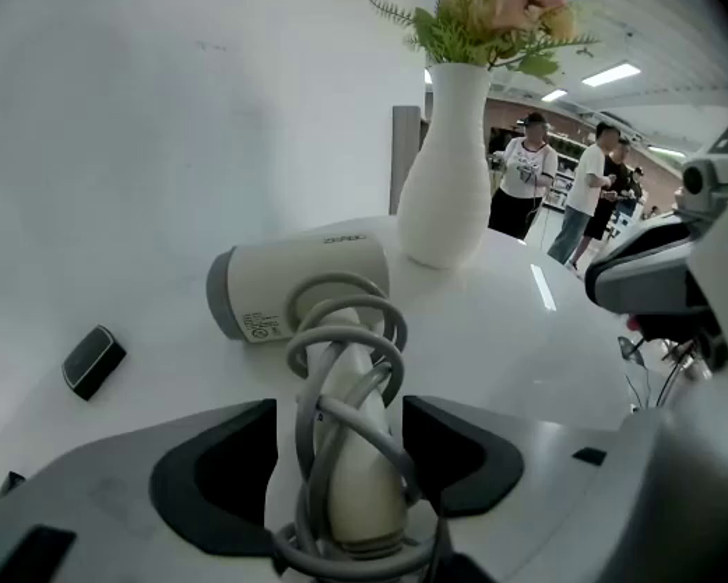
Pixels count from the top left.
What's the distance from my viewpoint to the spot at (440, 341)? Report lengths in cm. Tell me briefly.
15.6 cm or so.

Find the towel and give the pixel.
No towel in view, so I can't say.

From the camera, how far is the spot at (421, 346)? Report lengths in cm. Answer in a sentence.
The depth is 15.3 cm.

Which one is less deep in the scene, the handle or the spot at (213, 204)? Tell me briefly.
Going with the handle.

